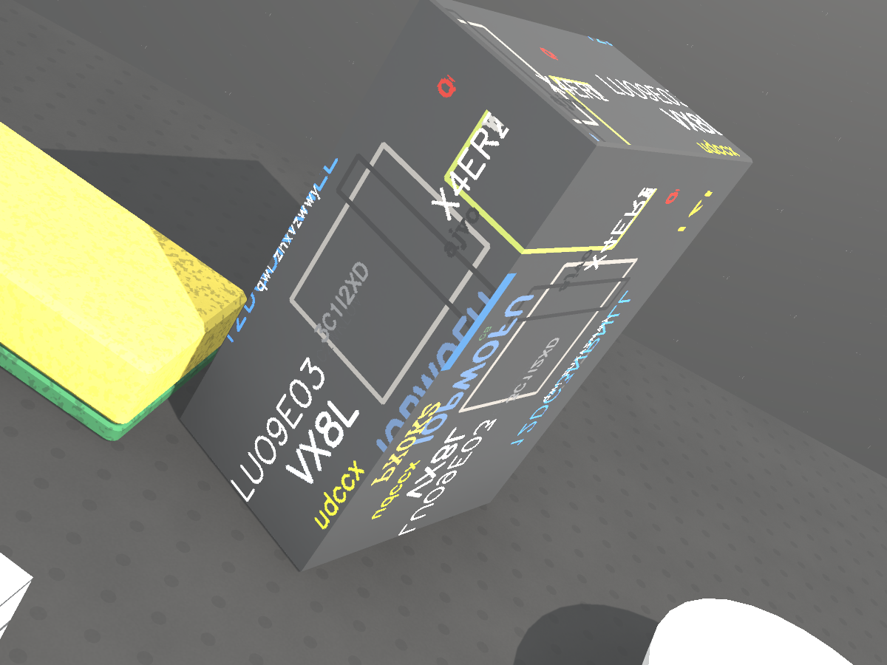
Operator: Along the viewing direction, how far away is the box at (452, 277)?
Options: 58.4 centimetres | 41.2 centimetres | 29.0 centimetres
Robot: 29.0 centimetres
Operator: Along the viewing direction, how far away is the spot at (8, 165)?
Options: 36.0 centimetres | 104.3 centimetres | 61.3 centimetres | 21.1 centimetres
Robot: 36.0 centimetres
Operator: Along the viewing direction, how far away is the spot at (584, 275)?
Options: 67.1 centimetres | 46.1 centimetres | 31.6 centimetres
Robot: 31.6 centimetres
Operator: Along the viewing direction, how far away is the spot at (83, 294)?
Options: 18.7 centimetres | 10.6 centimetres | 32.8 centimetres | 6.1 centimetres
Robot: 32.8 centimetres
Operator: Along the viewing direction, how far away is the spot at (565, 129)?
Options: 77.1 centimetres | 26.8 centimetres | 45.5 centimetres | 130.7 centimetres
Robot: 26.8 centimetres
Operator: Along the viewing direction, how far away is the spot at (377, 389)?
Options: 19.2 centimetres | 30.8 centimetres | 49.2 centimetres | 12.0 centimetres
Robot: 30.8 centimetres
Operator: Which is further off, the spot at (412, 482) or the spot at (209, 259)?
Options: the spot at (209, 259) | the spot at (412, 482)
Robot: the spot at (209, 259)
